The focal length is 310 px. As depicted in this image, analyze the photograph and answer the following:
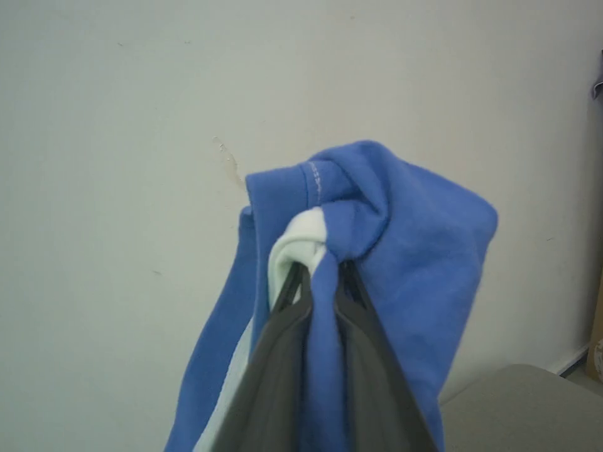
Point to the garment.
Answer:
(411, 233)

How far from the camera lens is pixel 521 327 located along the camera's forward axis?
2.611ft

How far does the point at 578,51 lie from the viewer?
2.143 ft

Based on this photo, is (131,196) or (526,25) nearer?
(131,196)

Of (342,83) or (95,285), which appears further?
(342,83)

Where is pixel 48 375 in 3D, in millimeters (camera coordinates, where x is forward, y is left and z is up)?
(427, 330, -196)

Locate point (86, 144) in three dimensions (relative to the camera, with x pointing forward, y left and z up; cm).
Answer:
(38.3, 25.4, 9.7)

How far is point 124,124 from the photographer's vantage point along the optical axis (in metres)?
0.391

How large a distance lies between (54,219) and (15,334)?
0.510 ft

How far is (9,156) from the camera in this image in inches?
14.20

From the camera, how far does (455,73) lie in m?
0.539

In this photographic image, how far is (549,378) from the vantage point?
2.046 ft

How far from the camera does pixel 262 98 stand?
43.6 centimetres

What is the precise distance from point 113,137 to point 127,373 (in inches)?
12.85

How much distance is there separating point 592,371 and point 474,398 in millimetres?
740

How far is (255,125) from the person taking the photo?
0.443 metres

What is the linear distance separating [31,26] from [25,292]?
305 mm
